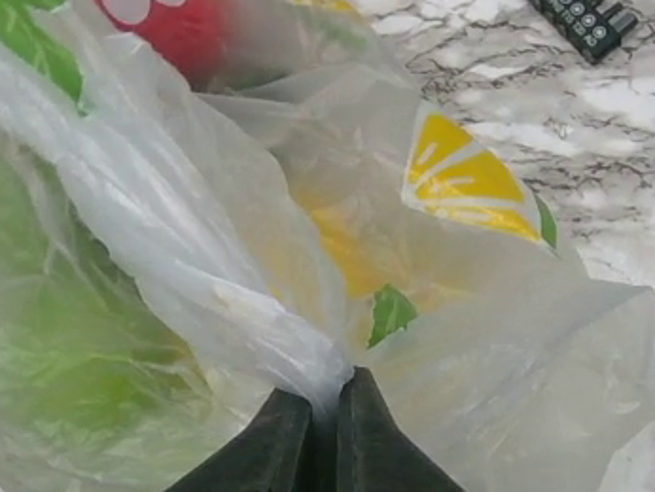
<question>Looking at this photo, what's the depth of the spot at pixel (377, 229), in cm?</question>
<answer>About 23.7 centimeters</answer>
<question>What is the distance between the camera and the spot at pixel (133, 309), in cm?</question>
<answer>About 19.3 centimeters</answer>
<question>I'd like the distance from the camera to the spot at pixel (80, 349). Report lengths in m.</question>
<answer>About 0.200 meters</answer>
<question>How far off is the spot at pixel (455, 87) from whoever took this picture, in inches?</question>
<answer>About 12.5 inches</answer>
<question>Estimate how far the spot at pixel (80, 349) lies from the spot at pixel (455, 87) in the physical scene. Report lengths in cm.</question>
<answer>About 19.3 centimeters</answer>
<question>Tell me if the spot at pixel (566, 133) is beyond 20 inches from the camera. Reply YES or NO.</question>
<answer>NO</answer>
